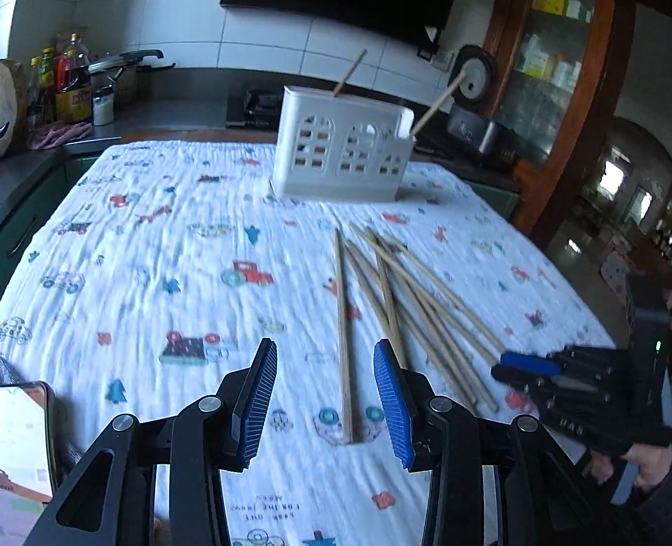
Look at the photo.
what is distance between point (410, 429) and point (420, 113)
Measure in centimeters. Looks like 146.7 centimeters.
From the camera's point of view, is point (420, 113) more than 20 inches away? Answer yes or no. Yes
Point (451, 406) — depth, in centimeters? About 7.2 centimeters.
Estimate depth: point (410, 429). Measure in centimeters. 6.7 centimeters from the camera.
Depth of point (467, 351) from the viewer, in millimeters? Point (467, 351) sits about 250 millimeters away.
